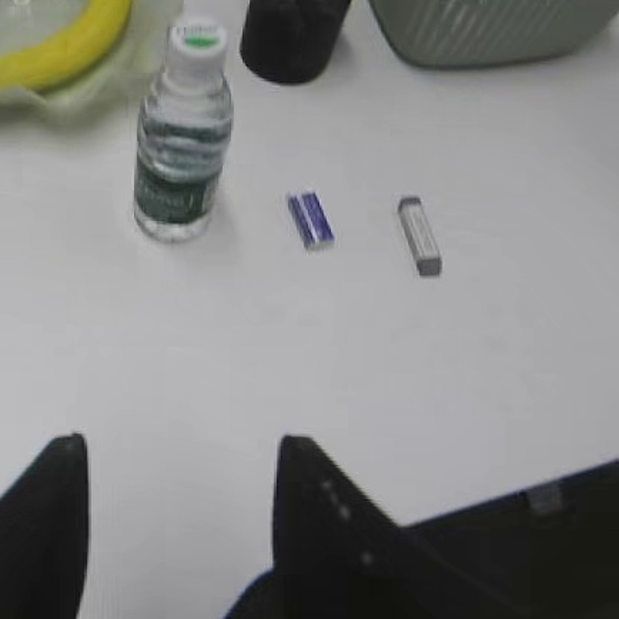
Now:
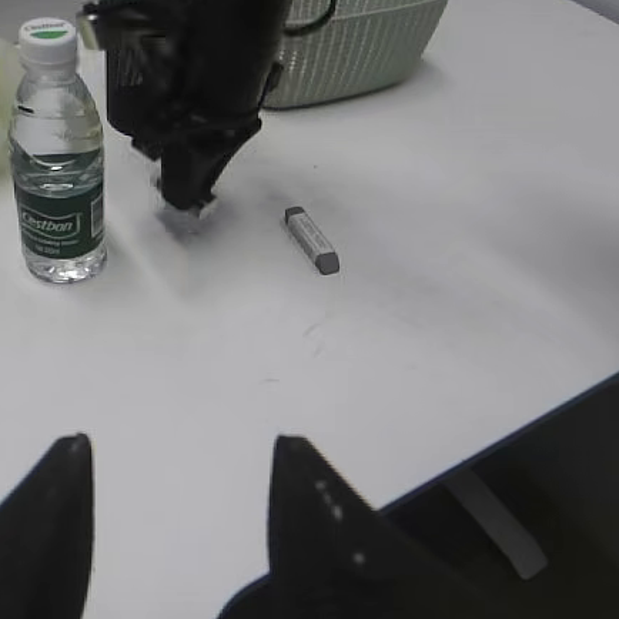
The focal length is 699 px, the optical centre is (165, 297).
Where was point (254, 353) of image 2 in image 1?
[335, 351]
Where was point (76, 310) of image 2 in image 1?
[175, 275]
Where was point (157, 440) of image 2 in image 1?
[229, 423]
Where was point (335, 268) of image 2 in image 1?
[437, 273]
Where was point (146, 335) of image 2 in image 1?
[236, 314]
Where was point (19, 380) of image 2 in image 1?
[115, 339]
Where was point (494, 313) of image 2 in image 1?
[583, 351]
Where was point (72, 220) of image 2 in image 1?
[185, 198]
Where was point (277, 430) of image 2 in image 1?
[339, 435]
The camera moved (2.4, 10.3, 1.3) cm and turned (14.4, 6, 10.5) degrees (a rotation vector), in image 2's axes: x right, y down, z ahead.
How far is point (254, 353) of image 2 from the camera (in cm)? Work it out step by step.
Match in image 1: (335, 351)
Lens distortion: small
Without the rotation = (335, 351) rotated by (-14.4, -6, -10.5) degrees = (289, 504)
Disparity in y = 504 − 353 = 151 px
Pixels from centre = 504 − 297 = 207 px
Depth = (focal length × move down − pixels from centre × move ahead) / disparity = (699 × 10.3 − 207 × 1.3) / 151 = (7199.7 − 269.1) / 151 = 6930.6 / 151 = 45.9 cm
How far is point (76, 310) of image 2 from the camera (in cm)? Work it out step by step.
Match in image 1: (175, 275)
Lens distortion: small
Without the rotation = (175, 275) rotated by (-14.4, -6, -10.5) degrees = (113, 458)
Disparity in y = 458 − 310 = 148 px
Pixels from centre = 458 − 297 = 161 px
Depth = (focal length × move down − pixels from centre × move ahead) / disparity = (699 × 10.3 − 161 × 1.3) / 148 = (7199.7 − 209.3) / 148 = 6990.4 / 148 = 47.2 cm
